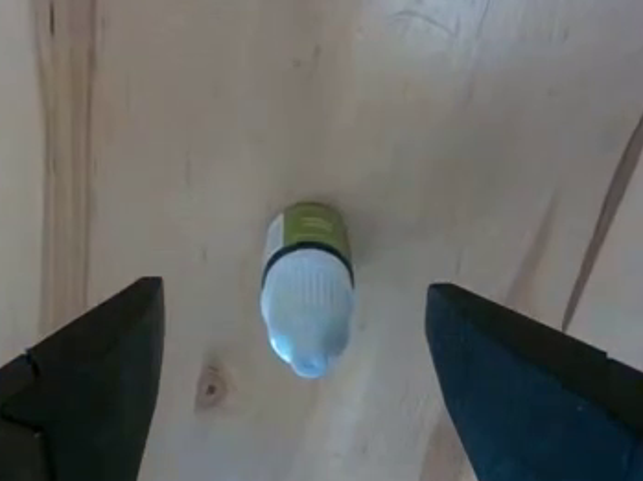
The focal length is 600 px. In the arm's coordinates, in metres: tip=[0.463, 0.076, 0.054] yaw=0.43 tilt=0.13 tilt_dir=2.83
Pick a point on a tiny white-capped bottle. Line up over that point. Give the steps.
Tiny white-capped bottle: at (308, 297)
Spot straight below the gripper: (298, 304)
Gap right in the picture ~ 0.002 m
Gap up in the picture ~ 0.001 m
Picture right, in the arm's axes = (cos(yaw), sin(yaw)) = (cos(0.43), sin(0.43)) = (0.909, 0.417)
Picture up, in the arm's axes = (-sin(yaw), cos(yaw)) = (-0.417, 0.909)
Move = gap right * picture right + gap up * picture up = 0.002 * (0.909, 0.417) + 0.001 * (-0.417, 0.909) = (0.001, 0.002) m
Target = tip + move = (0.463, 0.076) + (0.001, 0.002) = (0.464, 0.078) m
Distance to move = sqrt(0.001**2 + 0.002**2) = 0.002 m
Lined up to begin with (within 0.02 m)? 0.002 < 0.02, so yes
